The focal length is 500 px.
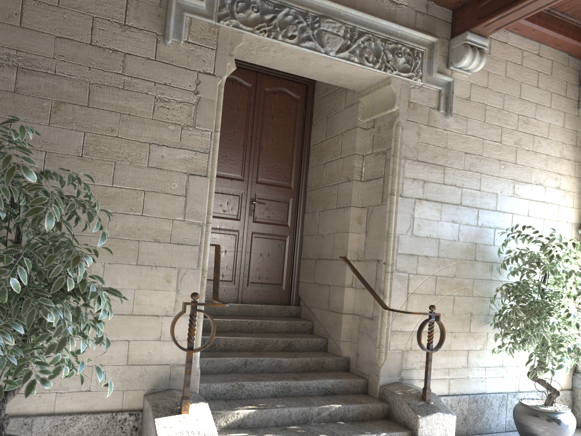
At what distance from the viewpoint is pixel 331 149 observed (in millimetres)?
4194

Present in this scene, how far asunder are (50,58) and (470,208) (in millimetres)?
2958

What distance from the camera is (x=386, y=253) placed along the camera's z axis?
139 inches

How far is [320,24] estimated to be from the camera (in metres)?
3.24

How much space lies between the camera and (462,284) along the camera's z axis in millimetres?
3781

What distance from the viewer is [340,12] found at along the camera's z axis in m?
3.32

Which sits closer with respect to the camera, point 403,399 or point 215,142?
point 215,142

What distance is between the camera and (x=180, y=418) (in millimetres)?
2517

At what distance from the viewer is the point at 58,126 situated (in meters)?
2.60

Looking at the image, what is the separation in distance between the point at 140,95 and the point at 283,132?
1.86 meters

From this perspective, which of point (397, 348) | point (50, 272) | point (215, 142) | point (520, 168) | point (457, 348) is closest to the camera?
point (50, 272)

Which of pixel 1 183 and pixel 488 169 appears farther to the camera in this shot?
pixel 488 169

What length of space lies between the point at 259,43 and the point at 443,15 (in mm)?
1513

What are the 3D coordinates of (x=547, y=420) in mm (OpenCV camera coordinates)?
(1749, 1219, 3416)

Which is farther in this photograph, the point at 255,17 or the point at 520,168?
the point at 520,168

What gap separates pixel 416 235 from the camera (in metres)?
3.60

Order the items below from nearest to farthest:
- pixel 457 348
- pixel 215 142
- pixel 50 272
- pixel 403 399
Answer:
pixel 50 272 < pixel 215 142 < pixel 403 399 < pixel 457 348

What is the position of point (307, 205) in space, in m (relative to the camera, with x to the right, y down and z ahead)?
(0.15, -0.32, 4.48)

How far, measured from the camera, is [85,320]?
79.5 inches

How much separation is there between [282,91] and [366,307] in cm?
209

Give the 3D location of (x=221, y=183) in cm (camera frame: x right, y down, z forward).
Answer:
(-58, -49, 422)

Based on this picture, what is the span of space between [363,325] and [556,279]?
55.0 inches

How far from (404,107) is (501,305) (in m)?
1.73
